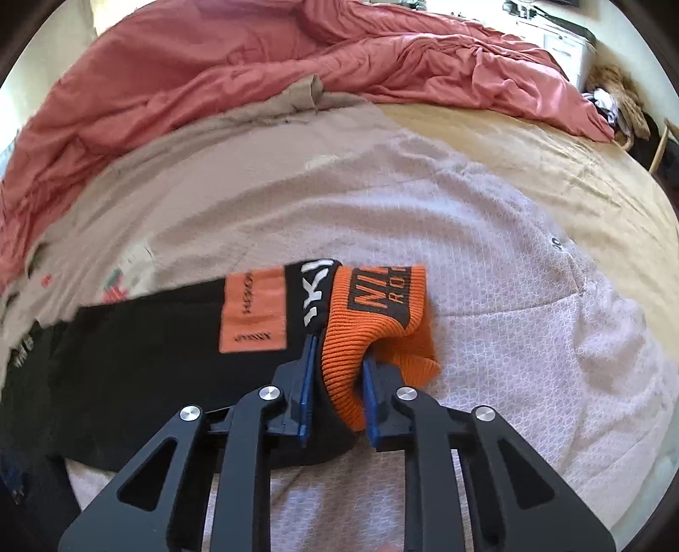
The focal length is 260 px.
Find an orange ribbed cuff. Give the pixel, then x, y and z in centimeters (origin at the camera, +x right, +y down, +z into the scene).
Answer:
[373, 314], at (1.5, 1.5, 10.8)

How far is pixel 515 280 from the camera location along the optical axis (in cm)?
12.9

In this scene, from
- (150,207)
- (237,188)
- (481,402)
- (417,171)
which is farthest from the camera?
(150,207)

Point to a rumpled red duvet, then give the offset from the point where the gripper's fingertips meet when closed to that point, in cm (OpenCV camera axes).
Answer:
(254,77), offset (-13.3, -36.0, 17.9)

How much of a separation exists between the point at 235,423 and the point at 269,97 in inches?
16.87

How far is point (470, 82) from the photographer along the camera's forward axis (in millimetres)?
309

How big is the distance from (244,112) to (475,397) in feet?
1.461

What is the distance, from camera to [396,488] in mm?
85

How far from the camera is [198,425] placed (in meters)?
0.059

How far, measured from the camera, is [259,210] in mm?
196

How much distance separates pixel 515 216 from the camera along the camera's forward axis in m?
0.140

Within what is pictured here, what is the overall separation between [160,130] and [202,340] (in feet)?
1.343

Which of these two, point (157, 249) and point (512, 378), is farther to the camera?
point (157, 249)

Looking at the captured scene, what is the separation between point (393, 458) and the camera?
9.4cm

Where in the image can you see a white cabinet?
[564, 46]

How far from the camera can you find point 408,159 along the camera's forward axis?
19.7 cm

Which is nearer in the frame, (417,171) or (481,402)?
(481,402)

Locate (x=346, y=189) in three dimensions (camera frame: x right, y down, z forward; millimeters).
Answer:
(7, -70, 196)

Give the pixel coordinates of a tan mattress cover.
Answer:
(551,170)

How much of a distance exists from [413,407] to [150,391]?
15.0cm

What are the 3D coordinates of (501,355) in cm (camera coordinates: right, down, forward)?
(8.5, 3.9, 11.1)
